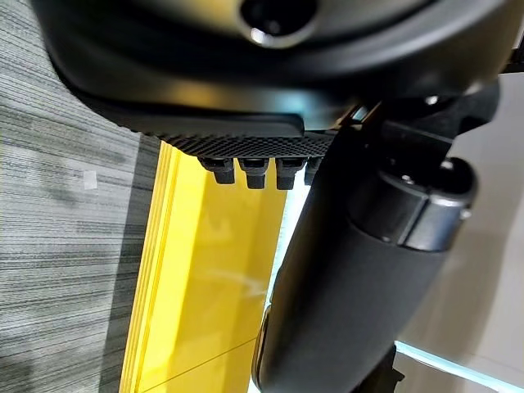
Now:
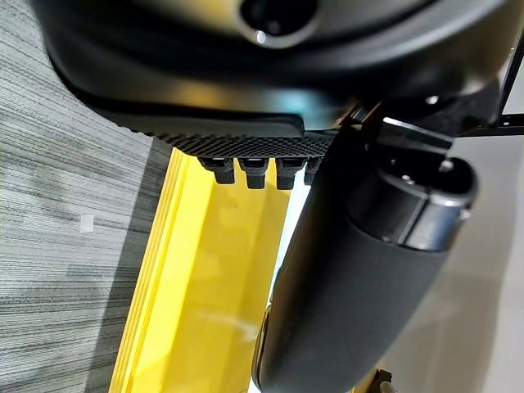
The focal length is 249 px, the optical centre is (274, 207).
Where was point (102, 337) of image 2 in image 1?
[118, 291]
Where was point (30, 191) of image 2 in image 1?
[30, 146]
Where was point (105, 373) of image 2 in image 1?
[123, 324]
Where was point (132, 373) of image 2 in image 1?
[149, 320]
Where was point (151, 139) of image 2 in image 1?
hidden
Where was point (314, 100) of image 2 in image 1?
on the gripper
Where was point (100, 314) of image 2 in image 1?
[113, 269]
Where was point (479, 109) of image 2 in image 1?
on the gripper
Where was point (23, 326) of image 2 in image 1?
[40, 280]
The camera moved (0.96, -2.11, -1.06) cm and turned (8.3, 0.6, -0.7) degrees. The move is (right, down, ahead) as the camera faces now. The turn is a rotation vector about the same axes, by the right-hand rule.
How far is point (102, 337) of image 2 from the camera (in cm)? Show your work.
Same point in image 1: (118, 291)
Lens distortion: small
With the camera's turn undone = (118, 291) rotated by (-8.3, -0.6, 0.7) degrees = (103, 332)
Shift in y = 332 - 337 = -5 px, too small to triangulate
Depth by eye ≈ 63.9 cm
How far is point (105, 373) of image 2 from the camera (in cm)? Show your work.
Same point in image 1: (123, 324)
Lens distortion: small
With the camera's turn undone = (123, 324) rotated by (-8.3, -0.6, 0.7) degrees = (105, 371)
Shift in y = 371 - 373 = -2 px, too small to triangulate
Depth by eye ≈ 65.5 cm
